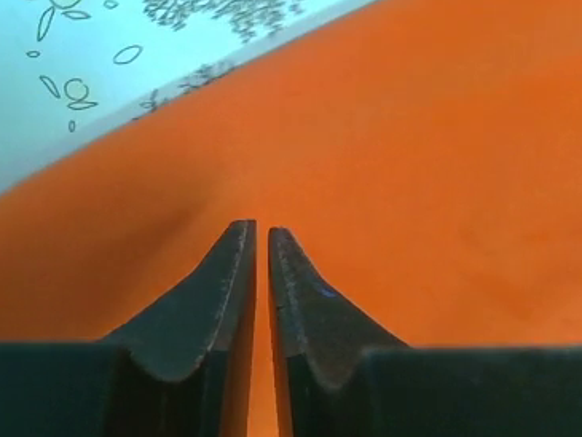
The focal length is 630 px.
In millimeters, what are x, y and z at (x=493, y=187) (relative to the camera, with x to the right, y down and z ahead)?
(67, -11, 211)

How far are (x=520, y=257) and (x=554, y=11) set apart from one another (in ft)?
0.273

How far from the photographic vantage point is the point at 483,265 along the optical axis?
21.7cm

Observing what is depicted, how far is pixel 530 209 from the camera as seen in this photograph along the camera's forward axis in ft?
0.714

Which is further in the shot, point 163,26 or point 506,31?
point 506,31

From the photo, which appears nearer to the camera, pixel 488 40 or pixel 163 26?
pixel 163 26

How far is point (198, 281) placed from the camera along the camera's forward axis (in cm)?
10.5

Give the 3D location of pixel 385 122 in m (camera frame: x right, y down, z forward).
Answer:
(0.029, -0.030, 0.192)

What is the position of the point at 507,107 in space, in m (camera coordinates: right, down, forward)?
(0.071, -0.037, 0.205)

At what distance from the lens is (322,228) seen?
0.635ft

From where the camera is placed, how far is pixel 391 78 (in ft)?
0.618

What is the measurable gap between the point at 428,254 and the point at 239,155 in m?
0.073

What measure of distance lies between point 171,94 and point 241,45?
0.024m

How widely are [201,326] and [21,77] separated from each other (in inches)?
4.07

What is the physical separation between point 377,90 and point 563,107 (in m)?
0.071

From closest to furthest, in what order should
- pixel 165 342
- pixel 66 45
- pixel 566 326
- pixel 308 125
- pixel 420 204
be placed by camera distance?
pixel 165 342, pixel 66 45, pixel 308 125, pixel 420 204, pixel 566 326

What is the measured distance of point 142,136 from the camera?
6.64 inches

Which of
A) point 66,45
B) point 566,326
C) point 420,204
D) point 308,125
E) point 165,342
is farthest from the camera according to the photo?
point 566,326

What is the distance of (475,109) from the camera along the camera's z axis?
0.202 metres

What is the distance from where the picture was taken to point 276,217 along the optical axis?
0.614 ft

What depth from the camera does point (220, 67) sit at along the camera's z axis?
17.3 cm

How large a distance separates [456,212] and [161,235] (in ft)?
0.317

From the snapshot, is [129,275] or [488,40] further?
[488,40]
